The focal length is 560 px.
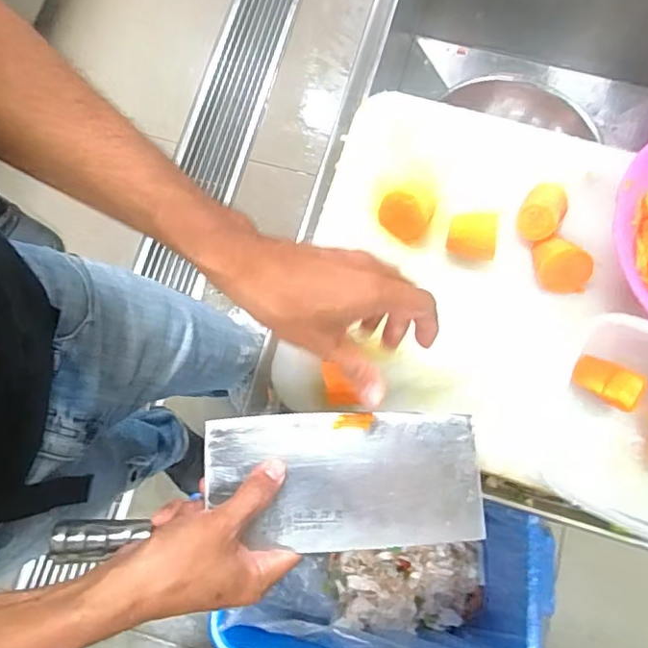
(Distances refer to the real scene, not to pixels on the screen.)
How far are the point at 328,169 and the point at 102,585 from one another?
17.88 inches

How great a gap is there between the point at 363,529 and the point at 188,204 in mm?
270

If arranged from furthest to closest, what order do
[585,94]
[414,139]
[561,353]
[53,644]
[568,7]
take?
[585,94], [568,7], [414,139], [561,353], [53,644]

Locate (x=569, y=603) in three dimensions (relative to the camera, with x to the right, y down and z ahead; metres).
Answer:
(0.529, 0.601, 1.211)

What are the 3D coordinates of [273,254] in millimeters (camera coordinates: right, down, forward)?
(-34, -47, 371)

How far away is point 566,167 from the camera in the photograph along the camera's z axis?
545mm

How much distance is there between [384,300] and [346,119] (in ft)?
1.06

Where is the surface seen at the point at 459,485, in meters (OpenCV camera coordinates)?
(0.103, 0.123, 0.429)

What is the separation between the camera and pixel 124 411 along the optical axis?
24.31 inches

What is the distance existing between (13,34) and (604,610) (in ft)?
4.65

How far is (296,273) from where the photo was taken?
0.37 metres

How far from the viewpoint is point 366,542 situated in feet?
1.39

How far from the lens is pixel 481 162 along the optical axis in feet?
1.82

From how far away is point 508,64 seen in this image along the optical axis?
108.5 cm

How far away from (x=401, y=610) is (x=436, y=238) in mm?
618

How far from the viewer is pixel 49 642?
32.5cm

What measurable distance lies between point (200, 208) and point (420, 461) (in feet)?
0.82

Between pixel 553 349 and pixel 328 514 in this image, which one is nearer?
pixel 328 514

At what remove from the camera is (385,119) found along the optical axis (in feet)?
1.89

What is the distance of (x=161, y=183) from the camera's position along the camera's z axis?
35.0 cm

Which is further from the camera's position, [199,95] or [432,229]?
[199,95]

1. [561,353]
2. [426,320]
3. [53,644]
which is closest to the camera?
[53,644]

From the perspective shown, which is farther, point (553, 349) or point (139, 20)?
point (139, 20)
